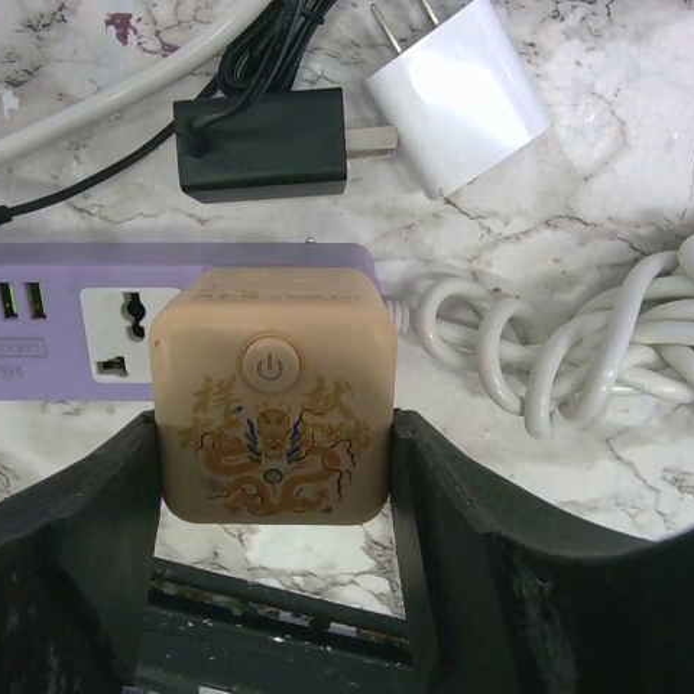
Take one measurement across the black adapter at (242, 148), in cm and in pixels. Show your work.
True size: about 4.7 cm
Opposite edges: (177, 154), (345, 140)
Size in the image = sqrt((345 - 177)^2 + (154 - 140)^2) = 169 px
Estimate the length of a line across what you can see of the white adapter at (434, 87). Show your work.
True size: about 4.1 cm
Opposite edges: (383, 115), (512, 47)
Size in the image = sqrt((512 - 383)^2 + (115 - 47)^2) = 146 px
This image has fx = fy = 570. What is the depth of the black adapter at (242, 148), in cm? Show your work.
Distance from the camera = focal length * true size / size in the image = 570 * 4.7 / 169 = 15.9 cm
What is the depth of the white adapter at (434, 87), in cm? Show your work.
Distance from the camera = focal length * true size / size in the image = 570 * 4.1 / 146 = 16.0 cm
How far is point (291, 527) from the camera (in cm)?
25.6
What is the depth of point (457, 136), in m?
0.167
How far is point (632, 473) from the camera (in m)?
0.243
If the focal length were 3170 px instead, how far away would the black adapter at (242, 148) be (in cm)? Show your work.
Distance from the camera = focal length * true size / size in the image = 3170 * 4.7 / 169 = 88.2 cm
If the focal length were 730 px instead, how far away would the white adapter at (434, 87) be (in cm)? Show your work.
Distance from the camera = focal length * true size / size in the image = 730 * 4.1 / 146 = 20.5 cm
